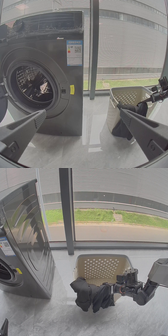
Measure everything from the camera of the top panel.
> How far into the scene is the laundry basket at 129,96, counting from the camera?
Around 71.9 cm.
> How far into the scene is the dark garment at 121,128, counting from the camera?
Around 46.9 cm.
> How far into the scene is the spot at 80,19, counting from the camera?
Around 24.5 cm.
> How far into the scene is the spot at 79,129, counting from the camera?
Around 57.0 cm.
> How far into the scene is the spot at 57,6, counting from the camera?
Around 62.6 cm.
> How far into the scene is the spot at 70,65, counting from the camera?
Around 33.5 cm.
